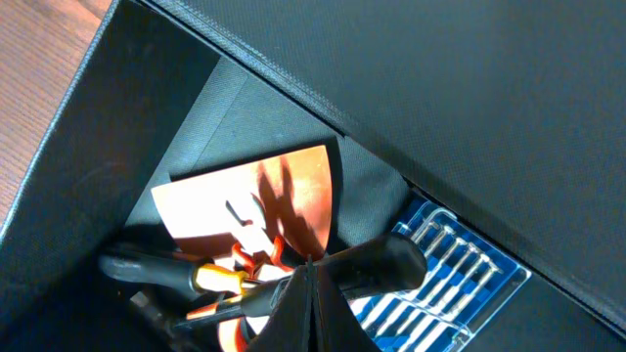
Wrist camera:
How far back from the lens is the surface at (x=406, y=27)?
approx. 8.2 cm

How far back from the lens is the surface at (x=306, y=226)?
approx. 16.5 cm

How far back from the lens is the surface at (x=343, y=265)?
approx. 9.5 cm

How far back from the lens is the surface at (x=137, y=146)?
approx. 15.1 cm

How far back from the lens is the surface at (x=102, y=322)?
approx. 17.9 cm

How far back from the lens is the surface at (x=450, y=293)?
approx. 16.0 cm

